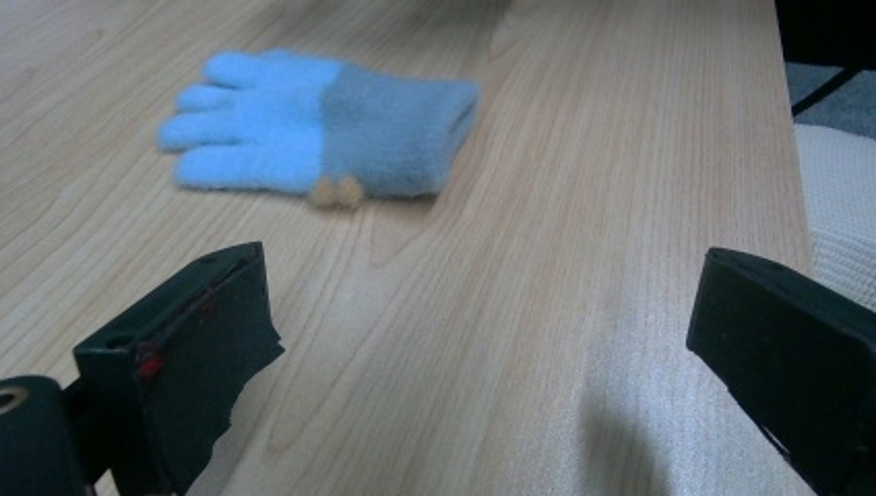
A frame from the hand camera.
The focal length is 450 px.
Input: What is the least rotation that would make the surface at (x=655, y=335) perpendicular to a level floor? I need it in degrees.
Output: about 90°
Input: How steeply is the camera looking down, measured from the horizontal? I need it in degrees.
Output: about 52°
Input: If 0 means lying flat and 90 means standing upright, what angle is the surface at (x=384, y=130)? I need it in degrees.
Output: about 8°
